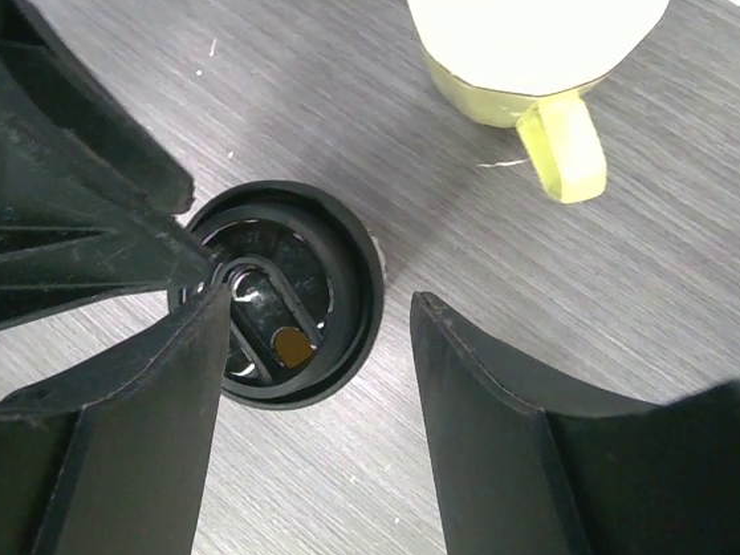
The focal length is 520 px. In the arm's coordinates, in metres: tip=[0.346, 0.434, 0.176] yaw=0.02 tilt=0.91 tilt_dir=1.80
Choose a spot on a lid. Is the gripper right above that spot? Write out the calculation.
Lid: pixel (529, 9)
Spot straight below the gripper: (341, 294)
Offset right in the picture: about 0.062 m
Offset up in the picture: about 0.095 m
Picture right, in the arm's axes = (cos(yaw), sin(yaw)) = (cos(0.02), sin(0.02)) = (1.000, 0.020)
Picture up, in the arm's axes = (-sin(yaw), cos(yaw)) = (-0.020, 1.000)
Move = offset right * picture right + offset up * picture up = 0.062 * (1.000, 0.020) + 0.095 * (-0.020, 1.000) = (0.060, 0.096) m
Target = tip + move = (0.346, 0.434) + (0.060, 0.096) = (0.406, 0.530) m
Length of the move = sqrt(0.060^2 + 0.096^2) = 0.113 m
Lined up (within 0.02 m)? 0.113 >= 0.02, so no
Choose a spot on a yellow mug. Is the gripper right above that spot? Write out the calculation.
Yellow mug: pixel (556, 129)
Spot straight below the gripper: (341, 294)
Offset right in the picture: about 0.072 m
Offset up in the picture: about 0.058 m
Picture right, in the arm's axes = (cos(yaw), sin(yaw)) = (cos(0.02), sin(0.02)) = (1.000, 0.020)
Picture up, in the arm's axes = (-sin(yaw), cos(yaw)) = (-0.020, 1.000)
Move = offset right * picture right + offset up * picture up = 0.072 * (1.000, 0.020) + 0.058 * (-0.020, 1.000) = (0.071, 0.059) m
Target = tip + move = (0.346, 0.434) + (0.071, 0.059) = (0.417, 0.493) m
Length of the move = sqrt(0.071^2 + 0.059^2) = 0.092 m
Lined up (within 0.02 m)? 0.092 >= 0.02, so no
